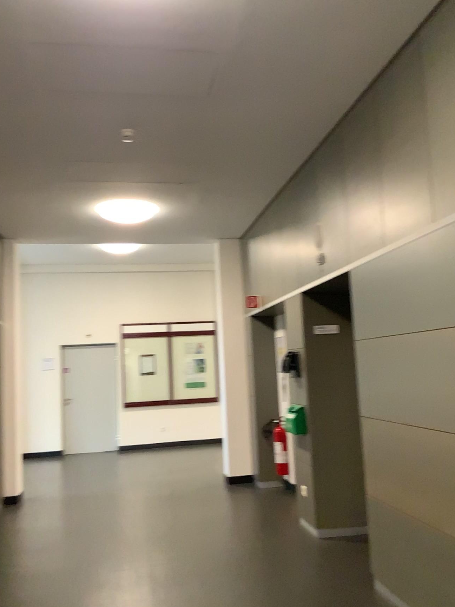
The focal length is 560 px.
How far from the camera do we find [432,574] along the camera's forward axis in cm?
279

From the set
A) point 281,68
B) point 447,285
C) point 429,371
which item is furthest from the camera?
point 281,68

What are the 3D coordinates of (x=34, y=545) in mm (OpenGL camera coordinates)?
(-1597, -2004, -4634)

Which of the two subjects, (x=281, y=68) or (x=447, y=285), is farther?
(x=281, y=68)

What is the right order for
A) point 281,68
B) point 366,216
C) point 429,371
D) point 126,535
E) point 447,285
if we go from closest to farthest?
point 447,285 → point 429,371 → point 281,68 → point 366,216 → point 126,535

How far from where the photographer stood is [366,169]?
3.47m

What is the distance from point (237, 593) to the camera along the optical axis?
354 centimetres

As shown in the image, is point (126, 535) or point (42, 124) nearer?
point (42, 124)

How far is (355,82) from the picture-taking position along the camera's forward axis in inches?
133

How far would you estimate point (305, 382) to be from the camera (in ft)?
16.0

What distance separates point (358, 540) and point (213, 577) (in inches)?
51.3

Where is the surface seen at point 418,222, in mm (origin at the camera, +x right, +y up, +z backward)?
(983, 419, -2882)

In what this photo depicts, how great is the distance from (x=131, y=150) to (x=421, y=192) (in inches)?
88.5

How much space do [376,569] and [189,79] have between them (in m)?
3.16

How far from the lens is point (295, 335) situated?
16.0ft

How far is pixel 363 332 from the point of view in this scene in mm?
3612

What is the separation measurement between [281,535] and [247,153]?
309cm

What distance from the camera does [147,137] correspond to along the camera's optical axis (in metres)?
3.98

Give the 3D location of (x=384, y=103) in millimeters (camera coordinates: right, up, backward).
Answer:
(899, 1144, -3222)

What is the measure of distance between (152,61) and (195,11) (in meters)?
0.46

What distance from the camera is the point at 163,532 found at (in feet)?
15.7

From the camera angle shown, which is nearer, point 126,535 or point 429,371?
point 429,371

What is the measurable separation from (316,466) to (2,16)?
3878 millimetres
